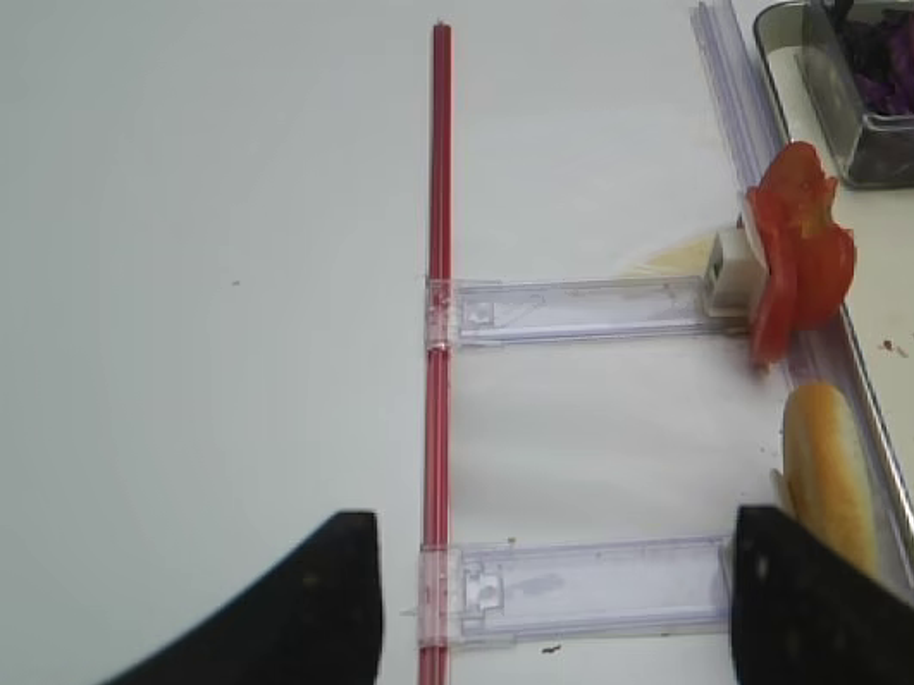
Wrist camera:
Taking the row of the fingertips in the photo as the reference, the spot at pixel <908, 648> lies below it.
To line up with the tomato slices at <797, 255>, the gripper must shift right.
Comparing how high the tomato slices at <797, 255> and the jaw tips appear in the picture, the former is higher.
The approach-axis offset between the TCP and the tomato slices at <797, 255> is 254 millimetres.
